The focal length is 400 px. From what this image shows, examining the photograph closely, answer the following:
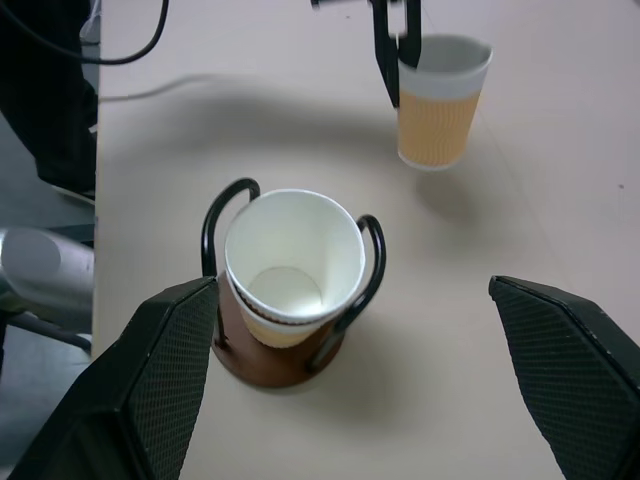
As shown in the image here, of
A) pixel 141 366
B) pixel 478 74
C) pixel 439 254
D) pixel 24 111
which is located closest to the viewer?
pixel 141 366

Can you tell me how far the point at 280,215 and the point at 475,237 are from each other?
0.701 ft

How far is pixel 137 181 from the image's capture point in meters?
0.33

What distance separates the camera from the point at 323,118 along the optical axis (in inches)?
15.68

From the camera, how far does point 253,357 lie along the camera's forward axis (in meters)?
0.28

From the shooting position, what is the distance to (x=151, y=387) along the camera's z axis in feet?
0.21

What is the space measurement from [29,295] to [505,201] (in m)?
0.48

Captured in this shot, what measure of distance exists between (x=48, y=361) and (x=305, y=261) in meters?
0.90

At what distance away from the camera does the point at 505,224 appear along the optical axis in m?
0.38

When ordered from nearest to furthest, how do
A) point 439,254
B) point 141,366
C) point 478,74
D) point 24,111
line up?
point 141,366
point 478,74
point 439,254
point 24,111

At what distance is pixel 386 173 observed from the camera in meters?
0.38

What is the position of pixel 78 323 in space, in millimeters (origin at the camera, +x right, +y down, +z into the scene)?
(-265, 94, 439)

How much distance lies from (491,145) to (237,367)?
1.124 ft

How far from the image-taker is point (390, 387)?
0.29 meters

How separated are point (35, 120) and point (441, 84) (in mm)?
919

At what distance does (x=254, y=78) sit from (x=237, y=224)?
0.824 ft

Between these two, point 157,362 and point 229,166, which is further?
point 229,166

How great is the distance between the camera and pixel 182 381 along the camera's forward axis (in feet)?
0.25

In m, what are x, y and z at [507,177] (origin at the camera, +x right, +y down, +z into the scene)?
(0.199, -0.064, 0.406)

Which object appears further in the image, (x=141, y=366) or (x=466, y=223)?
(x=466, y=223)

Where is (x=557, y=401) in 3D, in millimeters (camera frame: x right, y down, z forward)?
(47, 31, 76)

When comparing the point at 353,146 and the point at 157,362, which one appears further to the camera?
the point at 353,146

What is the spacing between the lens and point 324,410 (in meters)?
0.27
